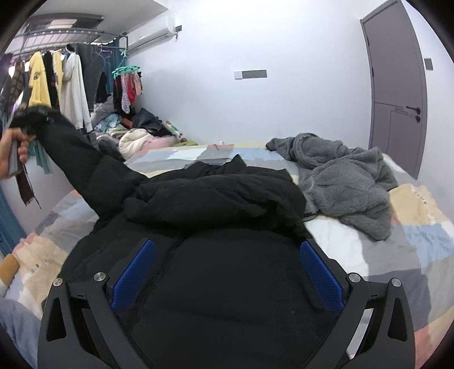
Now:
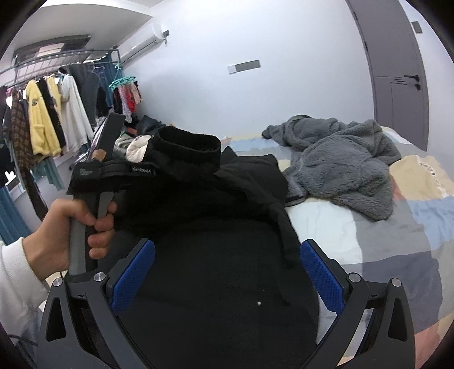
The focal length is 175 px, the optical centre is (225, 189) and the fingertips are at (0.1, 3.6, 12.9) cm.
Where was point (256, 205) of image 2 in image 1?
[284, 219]
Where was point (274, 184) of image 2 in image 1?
[296, 200]
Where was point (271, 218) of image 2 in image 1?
[295, 233]
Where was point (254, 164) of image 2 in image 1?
[275, 178]
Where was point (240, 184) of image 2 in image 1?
[271, 197]
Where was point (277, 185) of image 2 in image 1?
[298, 201]
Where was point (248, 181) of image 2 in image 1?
[277, 195]
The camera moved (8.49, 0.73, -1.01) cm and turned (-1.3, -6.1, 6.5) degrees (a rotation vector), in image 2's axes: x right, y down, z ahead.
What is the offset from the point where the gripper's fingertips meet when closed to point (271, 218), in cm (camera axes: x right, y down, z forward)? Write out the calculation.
Same point in image 1: (295, 233)
Lens distortion: too large to triangulate
Estimated depth ≈ 27.7 cm
Right of the camera ≈ 7.5 cm
Down from the camera ≈ 4.7 cm
Offset = (right, down, depth) - fingertips = (7.5, 4.7, 27.7) - (0.1, 3.6, 12.9) = (7.4, 1.1, 14.8) cm
Between the fingers? no
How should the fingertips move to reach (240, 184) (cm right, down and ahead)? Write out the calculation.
Same point in image 1: (271, 197)
Lens distortion: small
Corrected for the turn = (271, 197) rotated by (1.3, 6.1, -6.5) degrees = (292, 187)
Parallax in x = 292 - 240 = 52 px
Pixels from centre = 292 - 225 = 67 px
Depth = (focal length × move right - pixels from centre × move ahead) / parallax = (175 × 8.49 - 67 × (-1.01)) / 52 = (1485.75 - (-67.67)) / 52 = 1553.42 / 52 = 29.9 cm
Right of the camera = (x - centre x) × depth / focal length = (240 - 225) × 29.9 / 175 = 2.6 cm
Down from the camera = (y - centre y) × depth / focal length = (184 - 189) × 29.9 / 175 = -0.9 cm
Offset = (right, down, depth) - fingertips = (2.6, -0.9, 29.9) - (0.1, 3.6, 12.9) = (2.5, -4.5, 17.0) cm
Between the fingers? no
